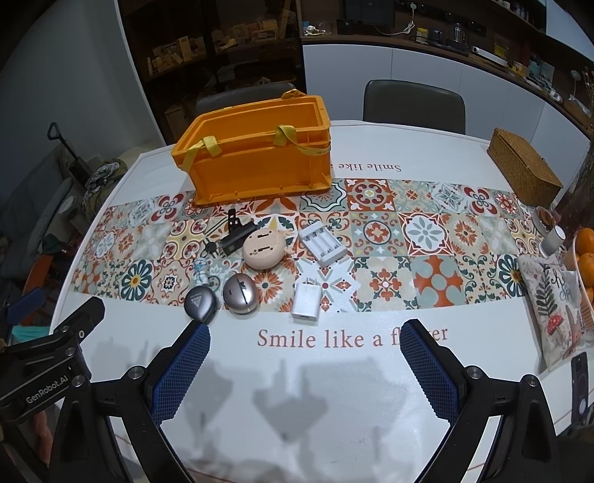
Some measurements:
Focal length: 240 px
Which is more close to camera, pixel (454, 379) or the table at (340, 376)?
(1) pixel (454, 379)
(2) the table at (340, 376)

1

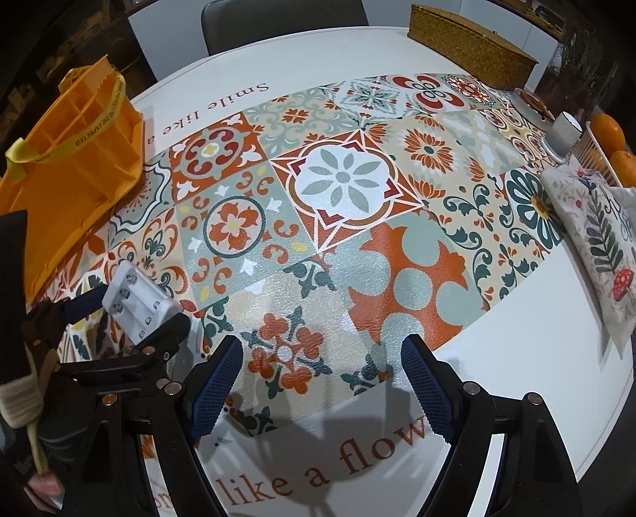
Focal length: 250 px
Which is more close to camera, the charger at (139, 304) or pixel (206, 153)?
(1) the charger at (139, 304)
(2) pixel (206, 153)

1

